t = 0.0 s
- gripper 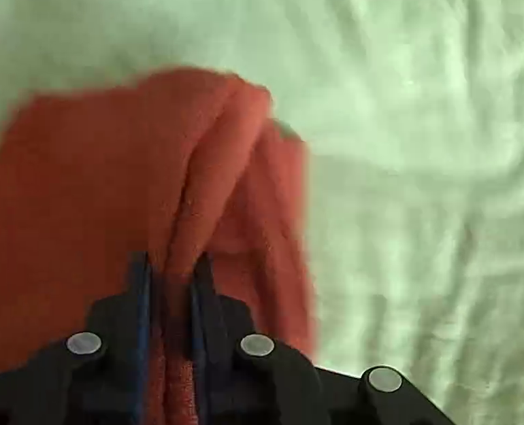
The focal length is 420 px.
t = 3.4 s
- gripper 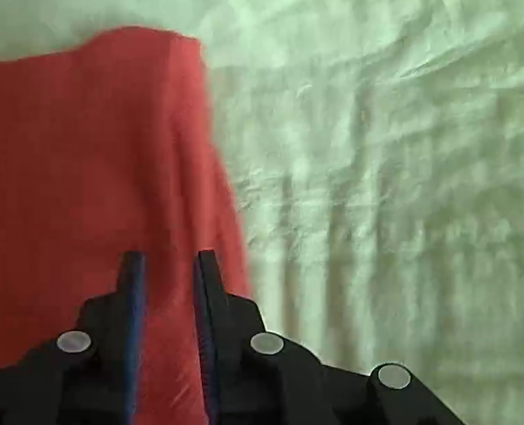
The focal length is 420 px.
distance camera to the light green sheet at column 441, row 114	16 cm
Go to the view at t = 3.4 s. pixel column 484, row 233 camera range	14 cm
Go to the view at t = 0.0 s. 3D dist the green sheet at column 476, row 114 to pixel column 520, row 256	7 cm
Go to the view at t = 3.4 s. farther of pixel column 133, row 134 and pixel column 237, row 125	pixel column 237, row 125
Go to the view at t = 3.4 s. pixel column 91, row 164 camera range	18 cm
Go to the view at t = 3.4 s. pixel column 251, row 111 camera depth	20 cm
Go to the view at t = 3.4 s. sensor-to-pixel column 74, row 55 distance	22 cm
